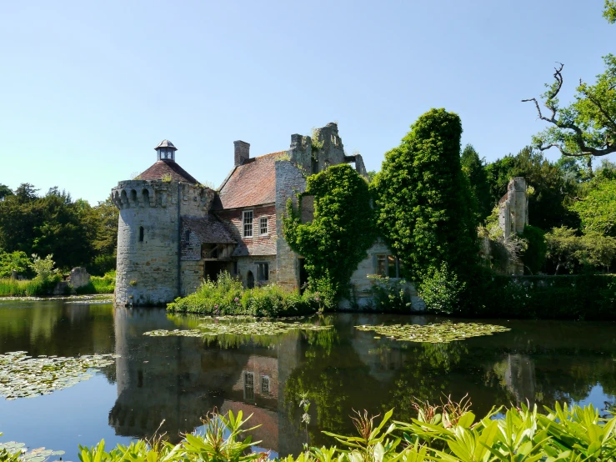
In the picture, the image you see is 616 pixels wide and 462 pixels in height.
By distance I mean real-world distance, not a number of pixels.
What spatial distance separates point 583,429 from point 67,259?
51.7 metres

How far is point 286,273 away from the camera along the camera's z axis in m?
23.0

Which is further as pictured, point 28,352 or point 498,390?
point 28,352

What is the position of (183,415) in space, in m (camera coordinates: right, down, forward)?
(-1.96, 2.91, 7.13)

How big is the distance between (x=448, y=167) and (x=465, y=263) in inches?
165

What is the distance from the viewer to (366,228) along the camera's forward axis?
2136 cm

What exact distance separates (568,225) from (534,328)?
25409 millimetres

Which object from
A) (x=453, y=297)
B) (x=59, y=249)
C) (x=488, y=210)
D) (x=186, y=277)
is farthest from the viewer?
(x=59, y=249)

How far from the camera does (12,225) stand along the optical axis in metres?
46.9

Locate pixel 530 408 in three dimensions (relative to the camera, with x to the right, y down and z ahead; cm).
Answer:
(352, 280, 714)

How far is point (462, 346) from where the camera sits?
472 inches

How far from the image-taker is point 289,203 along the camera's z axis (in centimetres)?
2269

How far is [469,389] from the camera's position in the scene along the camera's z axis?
26.1 ft

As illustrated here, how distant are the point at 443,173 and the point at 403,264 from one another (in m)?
4.37

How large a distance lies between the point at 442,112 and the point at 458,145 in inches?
61.9

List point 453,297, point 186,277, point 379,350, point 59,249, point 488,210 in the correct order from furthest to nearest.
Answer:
1. point 59,249
2. point 488,210
3. point 186,277
4. point 453,297
5. point 379,350

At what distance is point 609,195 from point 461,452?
840 inches

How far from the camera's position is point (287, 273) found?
22969 mm

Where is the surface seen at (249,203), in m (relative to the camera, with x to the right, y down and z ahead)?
(-3.40, -1.63, 26.33)

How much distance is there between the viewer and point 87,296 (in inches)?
1374

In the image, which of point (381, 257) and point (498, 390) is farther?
point (381, 257)

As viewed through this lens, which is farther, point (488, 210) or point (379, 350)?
point (488, 210)

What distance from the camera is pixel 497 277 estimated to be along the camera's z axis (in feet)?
62.0
